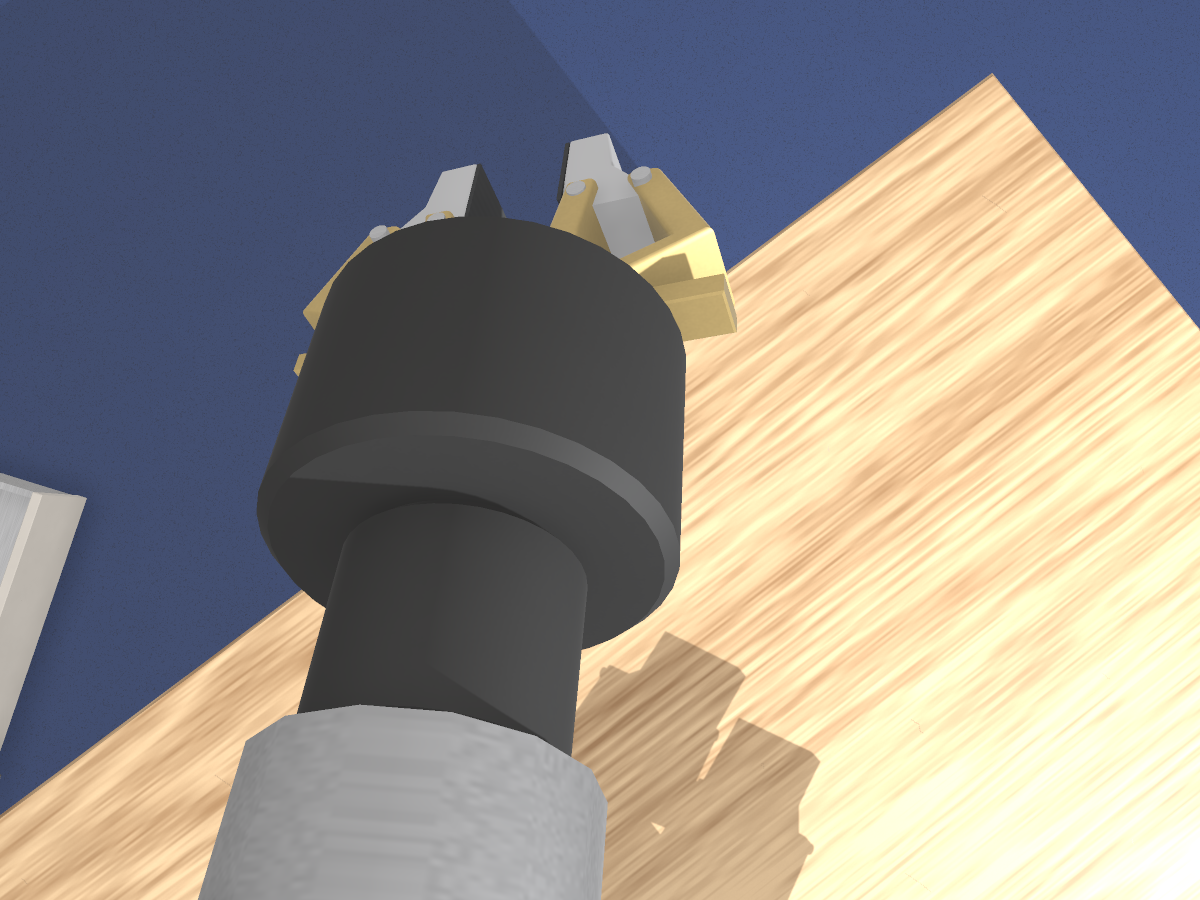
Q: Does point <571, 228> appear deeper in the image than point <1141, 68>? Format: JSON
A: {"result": false}
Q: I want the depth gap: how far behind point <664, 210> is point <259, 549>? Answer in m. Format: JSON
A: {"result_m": 1.12}
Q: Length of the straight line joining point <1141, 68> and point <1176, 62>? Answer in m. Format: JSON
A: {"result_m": 0.05}
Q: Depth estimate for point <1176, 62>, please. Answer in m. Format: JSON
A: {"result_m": 1.39}
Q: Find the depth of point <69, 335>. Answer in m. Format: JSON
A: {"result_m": 1.36}
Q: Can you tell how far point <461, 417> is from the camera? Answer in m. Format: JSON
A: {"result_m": 0.17}
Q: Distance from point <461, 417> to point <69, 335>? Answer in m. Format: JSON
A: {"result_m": 1.38}
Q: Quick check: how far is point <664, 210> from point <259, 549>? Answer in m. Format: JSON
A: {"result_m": 1.22}
